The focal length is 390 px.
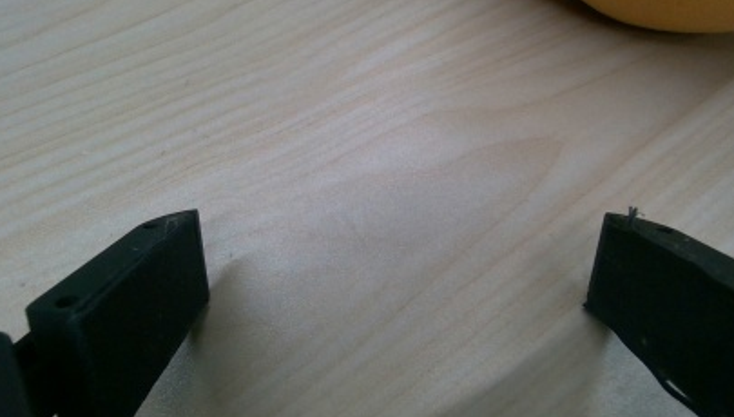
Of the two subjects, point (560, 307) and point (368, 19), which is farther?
point (368, 19)

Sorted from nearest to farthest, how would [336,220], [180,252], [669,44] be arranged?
[180,252]
[336,220]
[669,44]

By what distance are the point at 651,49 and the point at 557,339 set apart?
0.339ft

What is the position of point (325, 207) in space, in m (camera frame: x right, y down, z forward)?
(-0.011, 0.000, 0.108)

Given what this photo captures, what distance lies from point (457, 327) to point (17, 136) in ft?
0.467

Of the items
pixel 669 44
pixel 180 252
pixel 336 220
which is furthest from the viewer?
pixel 669 44

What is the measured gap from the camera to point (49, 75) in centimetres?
13.0

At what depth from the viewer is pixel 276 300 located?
0.318ft

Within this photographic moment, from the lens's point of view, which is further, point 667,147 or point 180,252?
point 667,147

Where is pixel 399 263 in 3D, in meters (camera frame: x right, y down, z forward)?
(0.008, 0.014, 0.100)

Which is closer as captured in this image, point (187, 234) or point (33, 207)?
point (187, 234)

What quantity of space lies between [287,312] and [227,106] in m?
0.068

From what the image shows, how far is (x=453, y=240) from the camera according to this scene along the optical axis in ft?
0.337

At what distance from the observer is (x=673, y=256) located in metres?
0.068

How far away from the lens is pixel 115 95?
0.126 metres

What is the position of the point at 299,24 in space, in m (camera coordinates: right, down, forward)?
(-0.024, -0.065, 0.138)

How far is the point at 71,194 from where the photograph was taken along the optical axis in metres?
0.111

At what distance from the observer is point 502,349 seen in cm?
9.1

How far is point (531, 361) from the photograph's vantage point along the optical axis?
9.0cm

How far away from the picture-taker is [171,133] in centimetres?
11.9

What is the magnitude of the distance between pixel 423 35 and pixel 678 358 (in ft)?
0.372

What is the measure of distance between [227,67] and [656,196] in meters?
0.135

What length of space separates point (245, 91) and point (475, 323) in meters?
0.097
